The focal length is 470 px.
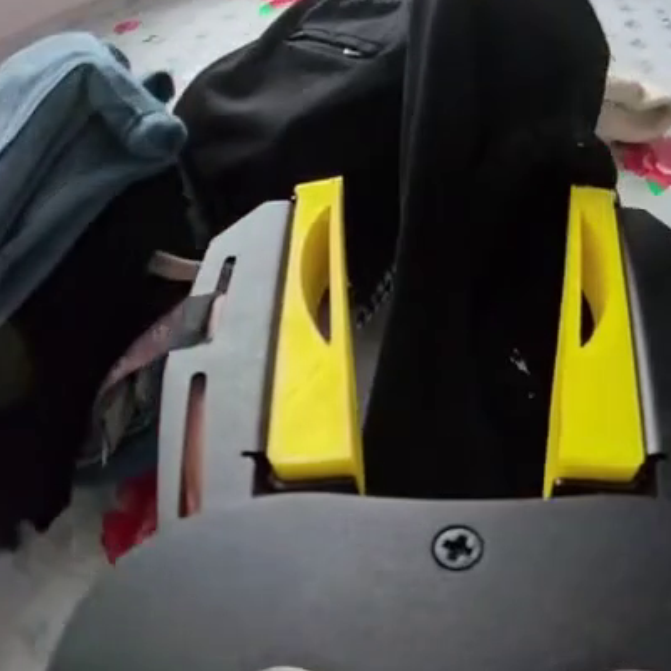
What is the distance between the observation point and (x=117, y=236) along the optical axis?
0.383 m

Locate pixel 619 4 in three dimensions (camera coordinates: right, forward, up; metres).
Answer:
(0.831, 0.973, 0.970)

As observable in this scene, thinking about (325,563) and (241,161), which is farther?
(241,161)

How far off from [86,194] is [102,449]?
220 millimetres

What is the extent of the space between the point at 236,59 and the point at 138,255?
267 mm

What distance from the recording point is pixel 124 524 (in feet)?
1.646

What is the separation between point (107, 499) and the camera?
0.519m

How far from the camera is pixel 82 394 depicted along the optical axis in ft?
1.293

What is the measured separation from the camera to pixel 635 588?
0.047 m

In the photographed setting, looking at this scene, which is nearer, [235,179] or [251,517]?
[251,517]

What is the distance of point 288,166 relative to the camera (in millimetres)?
426

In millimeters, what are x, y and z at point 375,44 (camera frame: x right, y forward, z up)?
(28, 398, 280)

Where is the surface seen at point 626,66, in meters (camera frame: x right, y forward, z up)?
(0.647, 0.788, 0.587)

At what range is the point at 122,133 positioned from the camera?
0.316 m

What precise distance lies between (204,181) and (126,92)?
0.164m

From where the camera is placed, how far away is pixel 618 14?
935 mm

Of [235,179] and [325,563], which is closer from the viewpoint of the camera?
[325,563]

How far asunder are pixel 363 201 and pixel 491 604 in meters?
0.446

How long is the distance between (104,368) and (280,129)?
0.267m

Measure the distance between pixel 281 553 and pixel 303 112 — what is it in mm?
414

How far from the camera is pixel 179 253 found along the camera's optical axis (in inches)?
18.29
